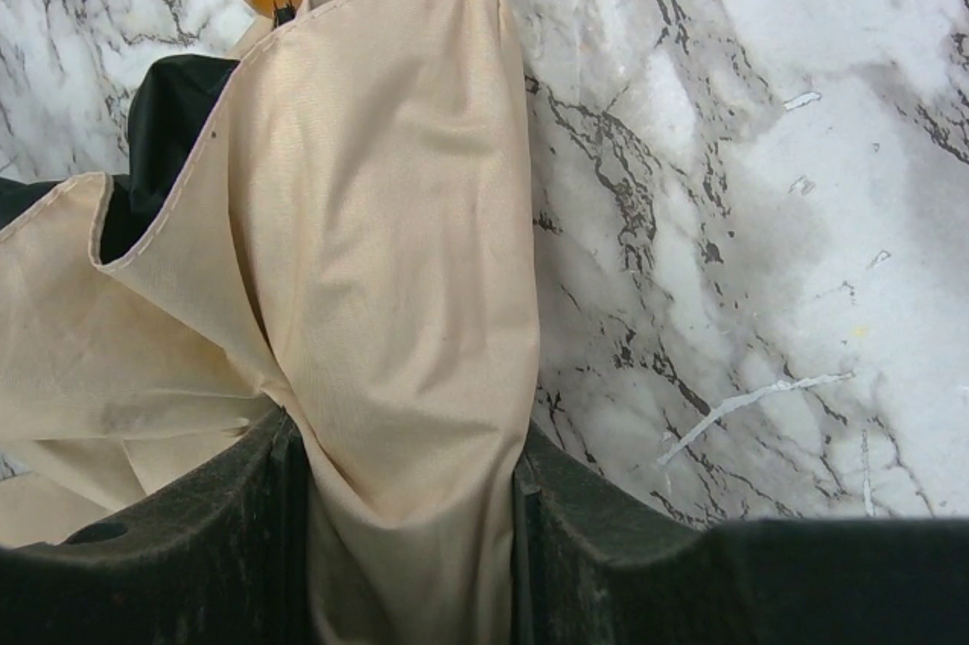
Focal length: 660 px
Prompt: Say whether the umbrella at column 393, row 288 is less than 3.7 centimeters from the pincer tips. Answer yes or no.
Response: No

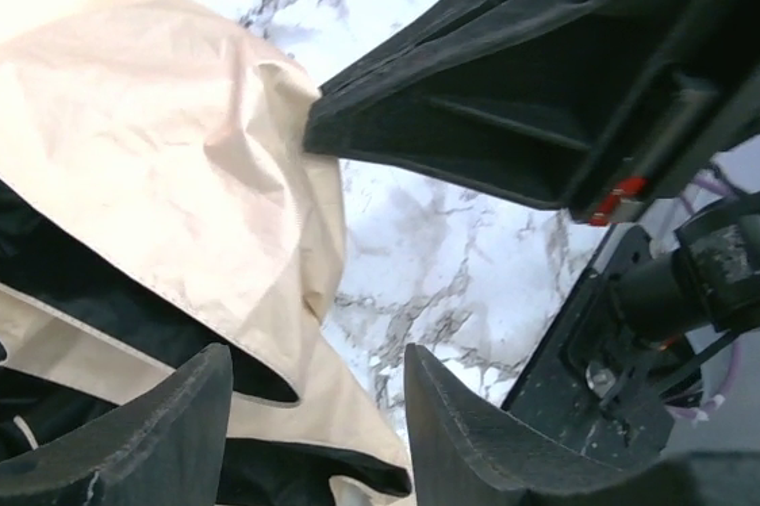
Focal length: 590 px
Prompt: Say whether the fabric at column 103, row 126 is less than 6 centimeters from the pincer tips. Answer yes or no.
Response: No

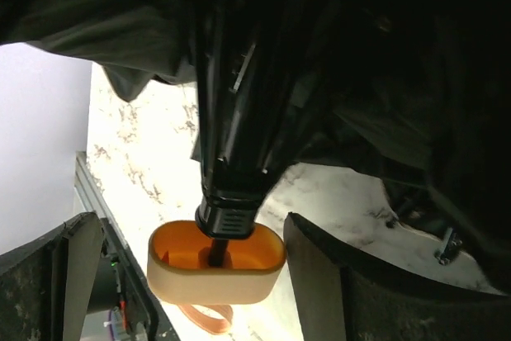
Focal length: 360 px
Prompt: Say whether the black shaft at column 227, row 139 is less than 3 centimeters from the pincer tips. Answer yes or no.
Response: No

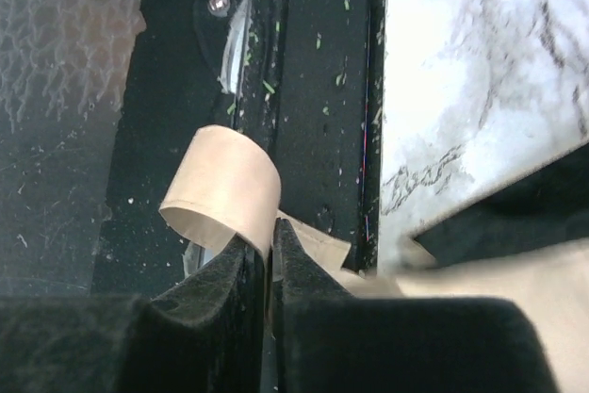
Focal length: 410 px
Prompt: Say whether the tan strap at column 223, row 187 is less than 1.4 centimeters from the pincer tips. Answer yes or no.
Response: No

